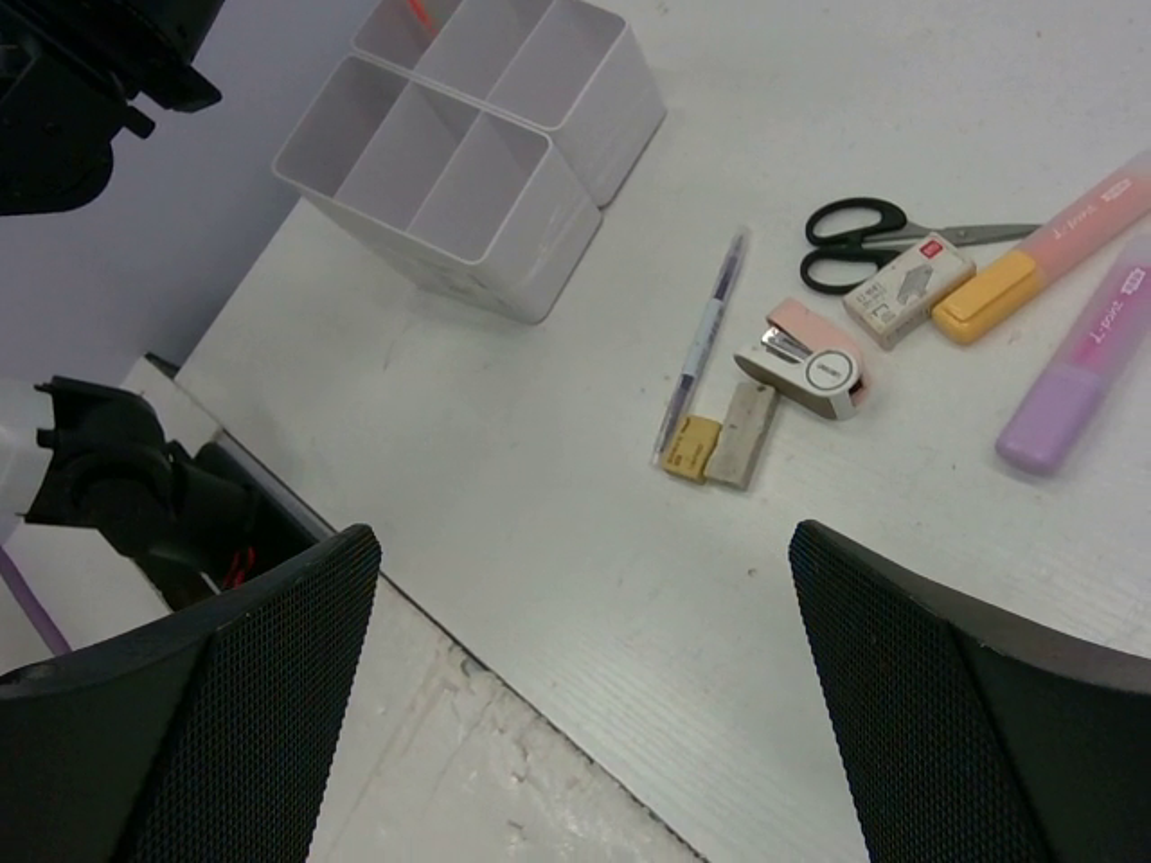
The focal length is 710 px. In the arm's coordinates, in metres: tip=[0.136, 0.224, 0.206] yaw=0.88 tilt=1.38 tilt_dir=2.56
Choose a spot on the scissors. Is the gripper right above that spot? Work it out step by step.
Scissors: at (864, 234)
Going straight down, the gripper lands at: (809, 666)
Gap right in the image: about 0.059 m
Gap up in the image: about 0.214 m
Image right, in the arm's axes = (cos(yaw), sin(yaw)) = (cos(0.88), sin(0.88)) = (0.637, 0.771)
Image up, in the arm's axes = (-sin(yaw), cos(yaw)) = (-0.771, 0.637)
Move = gap right * image right + gap up * image up = 0.059 * (0.637, 0.771) + 0.214 * (-0.771, 0.637) = (-0.127, 0.182) m
New position = tip + move = (0.136, 0.224) + (-0.127, 0.182) = (0.009, 0.406) m
Distance to move = sqrt((-0.127)^2 + 0.182^2) = 0.222 m
Lined up (within 0.02 m)? 0.222 >= 0.02, so no
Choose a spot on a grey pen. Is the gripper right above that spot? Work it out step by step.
Grey pen: at (702, 342)
Going straight down, the gripper lands at: (809, 666)
Gap right in the image: about -0.033 m
Gap up in the image: about 0.174 m
Image right, in the arm's axes = (cos(yaw), sin(yaw)) = (cos(0.88), sin(0.88)) = (0.637, 0.771)
Image up, in the arm's axes = (-sin(yaw), cos(yaw)) = (-0.771, 0.637)
Move = gap right * image right + gap up * image up = -0.033 * (0.637, 0.771) + 0.174 * (-0.771, 0.637) = (-0.155, 0.085) m
New position = tip + move = (0.136, 0.224) + (-0.155, 0.085) = (-0.019, 0.309) m
Distance to move = sqrt((-0.155)^2 + 0.085^2) = 0.177 m
Lined up (within 0.02 m)? 0.177 >= 0.02, so no
